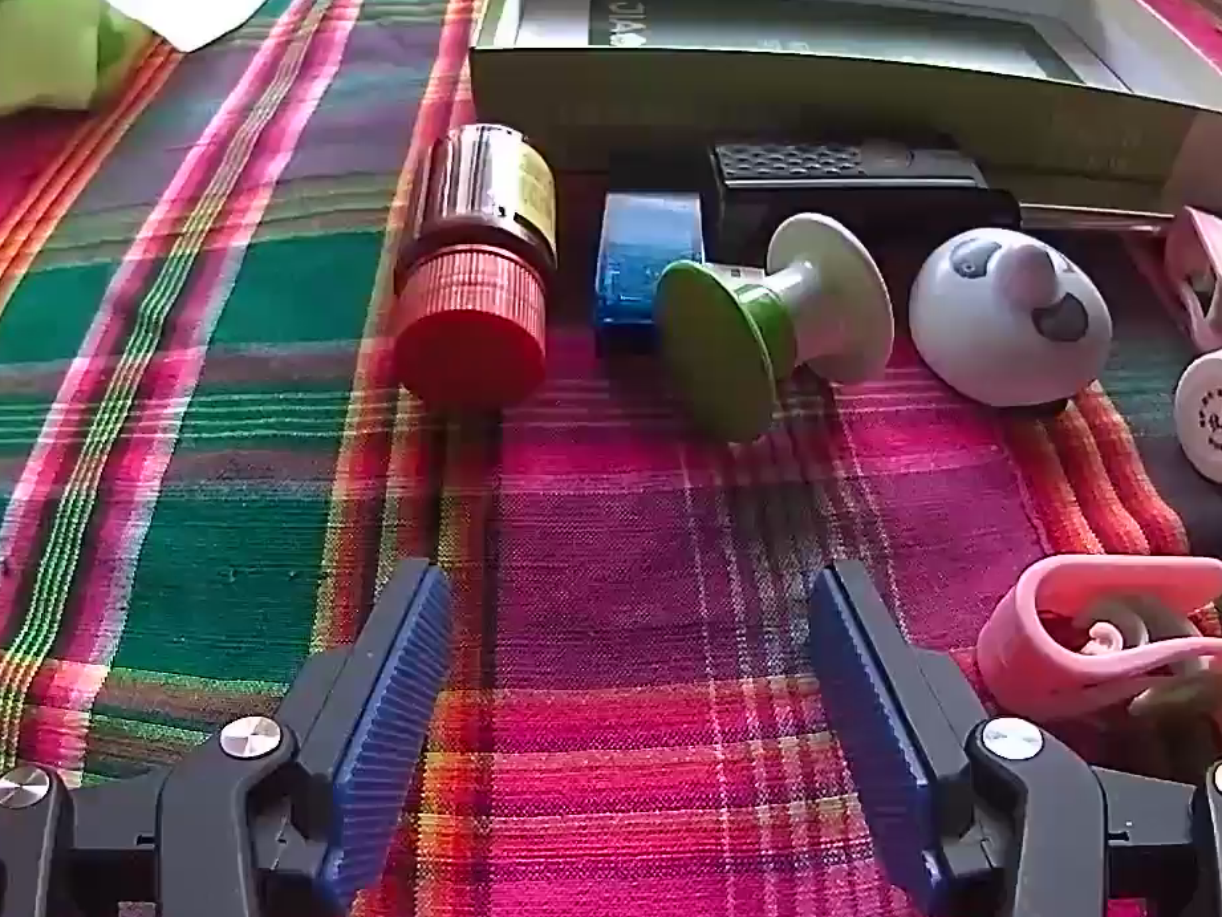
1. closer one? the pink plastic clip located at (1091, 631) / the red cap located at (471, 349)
pink plastic clip
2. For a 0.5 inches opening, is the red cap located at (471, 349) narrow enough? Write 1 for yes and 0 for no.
0
